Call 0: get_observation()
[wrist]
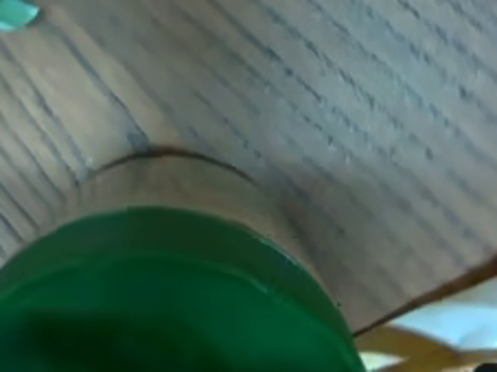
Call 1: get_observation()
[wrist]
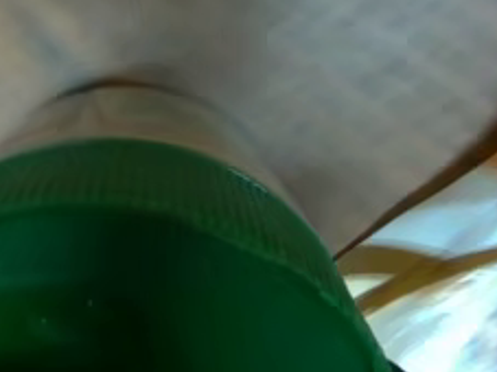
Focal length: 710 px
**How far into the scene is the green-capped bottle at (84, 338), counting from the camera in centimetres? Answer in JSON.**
{"answer_cm": 6.5}

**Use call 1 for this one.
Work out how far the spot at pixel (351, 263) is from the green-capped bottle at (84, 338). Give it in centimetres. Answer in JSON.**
{"answer_cm": 9.6}

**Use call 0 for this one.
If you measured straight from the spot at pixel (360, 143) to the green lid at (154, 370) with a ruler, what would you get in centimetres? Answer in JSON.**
{"answer_cm": 10.1}

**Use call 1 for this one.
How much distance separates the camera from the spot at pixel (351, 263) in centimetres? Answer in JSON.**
{"answer_cm": 15.4}

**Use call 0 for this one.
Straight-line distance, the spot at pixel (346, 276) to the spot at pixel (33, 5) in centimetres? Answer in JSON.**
{"answer_cm": 9.9}

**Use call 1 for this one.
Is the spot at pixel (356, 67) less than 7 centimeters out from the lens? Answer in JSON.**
{"answer": false}

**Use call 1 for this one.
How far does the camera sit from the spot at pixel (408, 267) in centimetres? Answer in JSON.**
{"answer_cm": 14.9}

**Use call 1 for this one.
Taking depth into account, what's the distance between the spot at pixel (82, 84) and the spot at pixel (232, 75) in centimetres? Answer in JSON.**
{"answer_cm": 3.1}

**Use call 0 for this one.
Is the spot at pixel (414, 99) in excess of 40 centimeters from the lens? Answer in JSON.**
{"answer": false}

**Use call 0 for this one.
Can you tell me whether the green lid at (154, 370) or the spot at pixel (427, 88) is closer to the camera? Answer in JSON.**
{"answer": "green lid at (154, 370)"}

